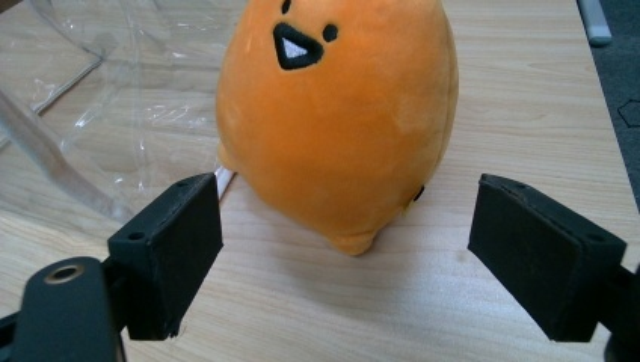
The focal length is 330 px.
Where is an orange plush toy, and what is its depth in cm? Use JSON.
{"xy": [340, 119], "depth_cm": 12.3}
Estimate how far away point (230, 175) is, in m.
0.236
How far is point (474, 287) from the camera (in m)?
0.170
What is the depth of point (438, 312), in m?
0.165
